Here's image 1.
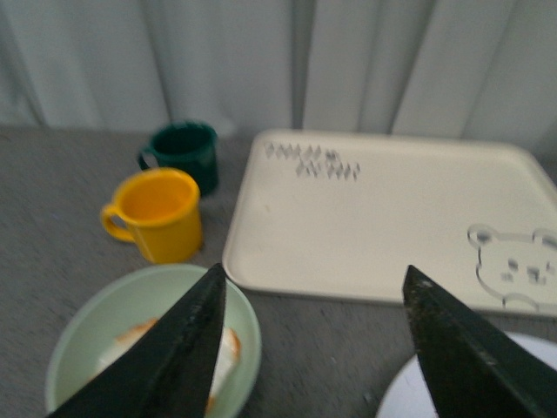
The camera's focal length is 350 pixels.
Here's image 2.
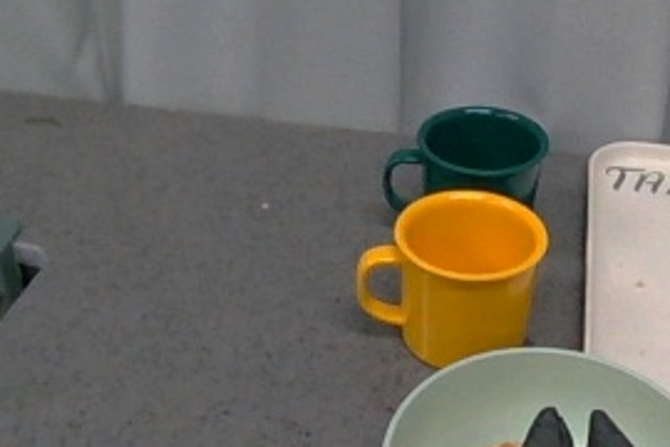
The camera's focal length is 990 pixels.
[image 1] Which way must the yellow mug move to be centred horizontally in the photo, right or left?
Right
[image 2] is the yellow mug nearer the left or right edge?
Right
